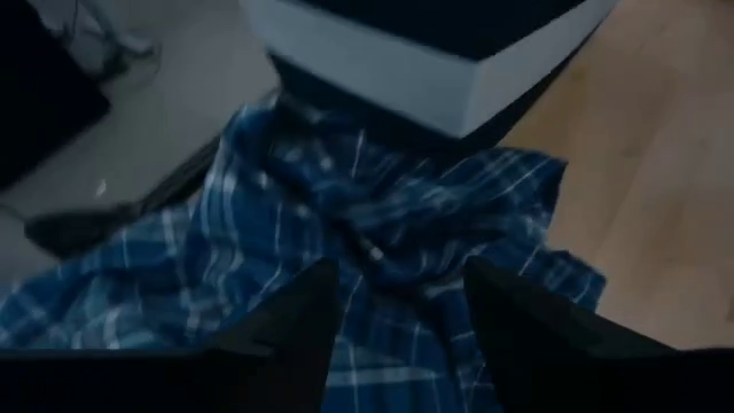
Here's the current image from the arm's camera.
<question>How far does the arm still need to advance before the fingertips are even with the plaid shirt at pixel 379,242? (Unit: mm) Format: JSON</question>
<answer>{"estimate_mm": 79}</answer>
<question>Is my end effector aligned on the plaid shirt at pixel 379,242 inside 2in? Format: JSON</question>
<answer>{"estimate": true}</answer>
